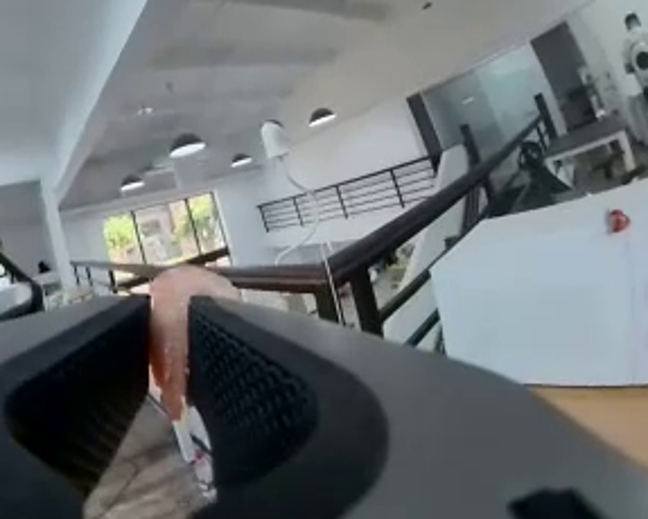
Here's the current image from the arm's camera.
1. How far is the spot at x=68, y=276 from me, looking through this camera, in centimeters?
404.4cm from the camera.
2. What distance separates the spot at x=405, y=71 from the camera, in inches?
Looks like 246.9in.
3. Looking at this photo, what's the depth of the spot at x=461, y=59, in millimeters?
About 5691mm from the camera.
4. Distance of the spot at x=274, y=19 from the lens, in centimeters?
The depth is 420.9cm.
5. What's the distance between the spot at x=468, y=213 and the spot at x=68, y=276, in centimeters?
Approximately 589.7cm.
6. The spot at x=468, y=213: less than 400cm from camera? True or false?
False
